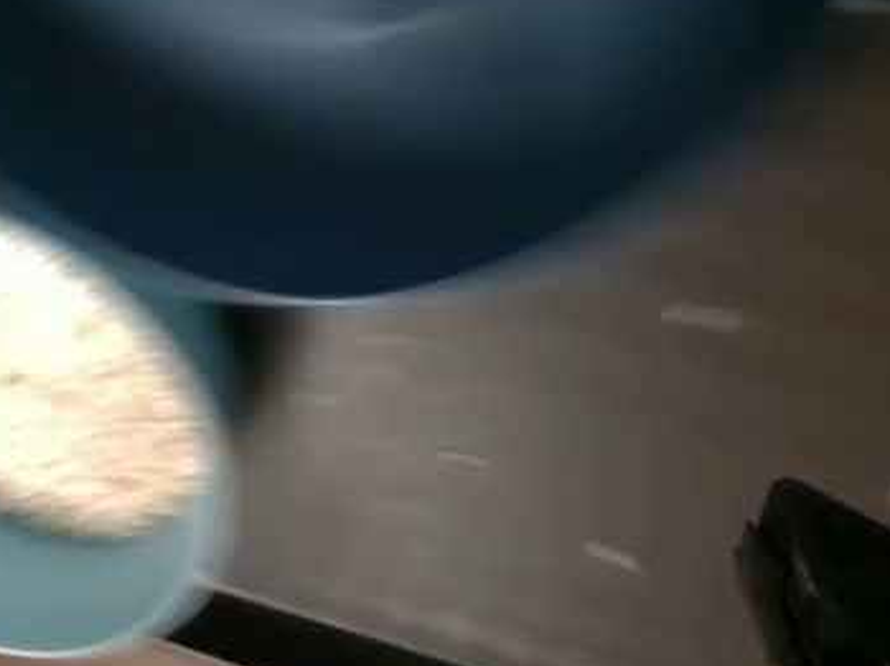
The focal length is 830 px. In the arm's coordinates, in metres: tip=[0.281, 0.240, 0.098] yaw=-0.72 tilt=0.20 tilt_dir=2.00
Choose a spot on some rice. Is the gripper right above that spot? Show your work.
Rice: at (39, 374)
Spot straight below the gripper: (412, 250)
Offset right in the image: about -0.095 m
Offset up in the image: about -0.038 m
Image right, in the arm's axes = (cos(yaw), sin(yaw)) = (cos(-0.72), sin(-0.72)) = (0.752, -0.659)
Image up, in the arm's axes = (-sin(yaw), cos(yaw)) = (0.659, 0.752)
Move = offset right * image right + offset up * image up = -0.095 * (0.752, -0.659) + (-0.038) * (0.659, 0.752) = (-0.096, 0.034) m
Target = tip + move = (0.281, 0.240) + (-0.096, 0.034) = (0.185, 0.274) m
Distance to move = sqrt((-0.096)^2 + 0.034^2) = 0.102 m
Lined up (within 0.02 m)? 0.102 >= 0.02, so no
